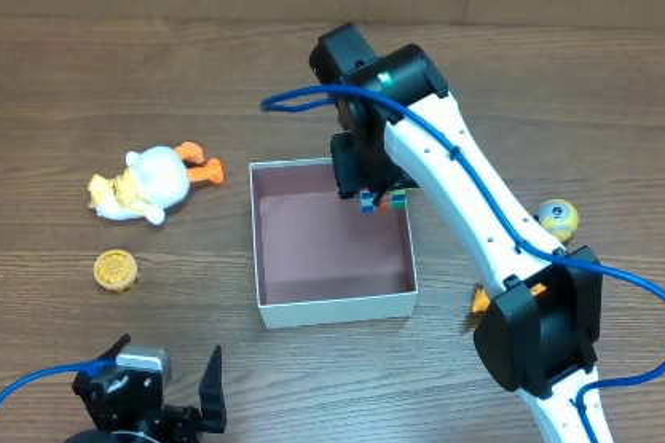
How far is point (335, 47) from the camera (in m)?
0.69
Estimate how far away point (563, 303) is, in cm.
61.6
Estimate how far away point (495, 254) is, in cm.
56.9
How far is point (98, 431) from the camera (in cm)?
60.0
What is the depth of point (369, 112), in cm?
62.7
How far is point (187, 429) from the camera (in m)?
0.71
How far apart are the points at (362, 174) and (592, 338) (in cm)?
31.1
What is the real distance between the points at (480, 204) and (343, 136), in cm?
27.1
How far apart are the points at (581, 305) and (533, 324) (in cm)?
4.8
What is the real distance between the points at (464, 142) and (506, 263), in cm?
11.2
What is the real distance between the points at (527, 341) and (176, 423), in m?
0.35
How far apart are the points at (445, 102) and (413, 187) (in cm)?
21.0
